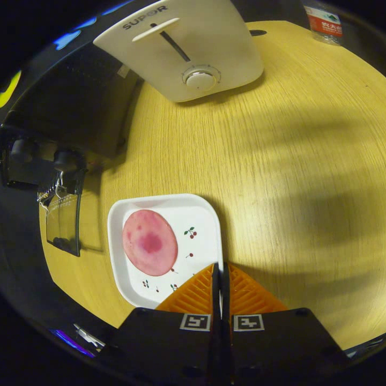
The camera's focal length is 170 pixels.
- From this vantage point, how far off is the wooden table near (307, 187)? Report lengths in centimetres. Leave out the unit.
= 11
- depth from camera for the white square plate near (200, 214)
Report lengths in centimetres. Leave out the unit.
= 15
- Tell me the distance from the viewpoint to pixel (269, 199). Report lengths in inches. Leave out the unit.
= 5
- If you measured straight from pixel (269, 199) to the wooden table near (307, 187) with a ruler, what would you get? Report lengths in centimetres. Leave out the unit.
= 3
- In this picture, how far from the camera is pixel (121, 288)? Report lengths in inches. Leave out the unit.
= 7
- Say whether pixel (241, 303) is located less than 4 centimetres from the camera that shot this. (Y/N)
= N
